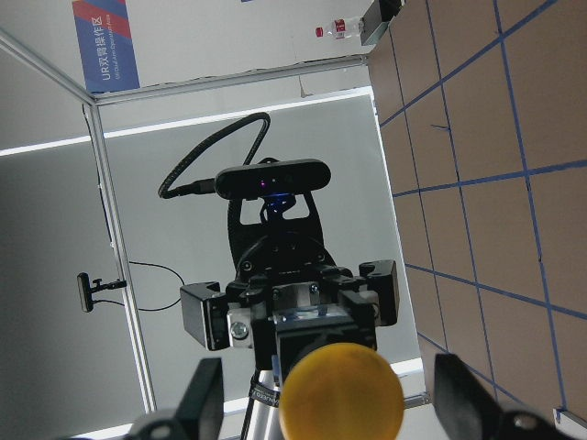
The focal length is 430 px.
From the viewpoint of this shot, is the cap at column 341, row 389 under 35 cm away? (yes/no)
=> Yes.
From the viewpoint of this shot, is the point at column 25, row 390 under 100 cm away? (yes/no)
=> No.
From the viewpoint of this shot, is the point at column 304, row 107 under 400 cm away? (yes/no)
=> Yes.
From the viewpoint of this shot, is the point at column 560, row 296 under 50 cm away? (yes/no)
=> No.
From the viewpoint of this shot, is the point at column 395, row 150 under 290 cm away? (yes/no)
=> Yes.
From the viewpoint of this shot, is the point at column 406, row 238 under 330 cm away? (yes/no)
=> Yes.
